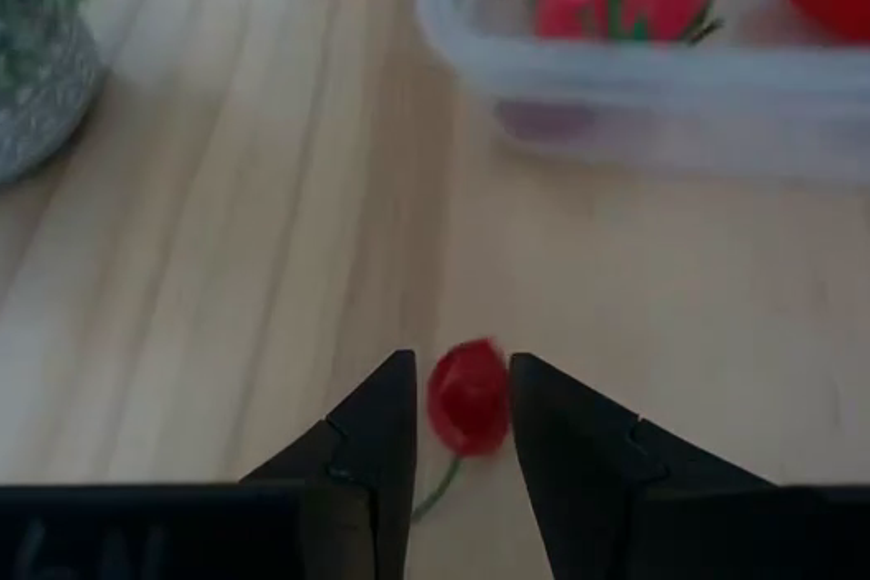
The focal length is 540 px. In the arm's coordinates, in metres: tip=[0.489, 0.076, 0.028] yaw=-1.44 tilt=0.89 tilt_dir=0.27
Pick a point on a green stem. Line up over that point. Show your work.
Green stem: pixel (437, 491)
Where the gripper would land: (468, 401)
Offset right in the image ≈ -0.010 m
Offset up in the image ≈ -0.016 m
Image right, in the arm's axes = (cos(yaw), sin(yaw)) = (cos(-1.44), sin(-1.44)) = (0.130, -0.991)
Image up, in the arm's axes = (-sin(yaw), cos(yaw)) = (0.991, 0.130)
Move = offset right × image right + offset up × image up = -0.010 × (0.130, -0.991) + (-0.016) × (0.991, 0.130) = (-0.017, 0.008) m
Target = tip + move = (0.489, 0.076) + (-0.017, 0.008) = (0.472, 0.084) m
Length of the move = √((-0.017)² + 0.008²) = 0.019 m
Lined up before moving (within 0.02 m)? 0.019 < 0.02, so yes
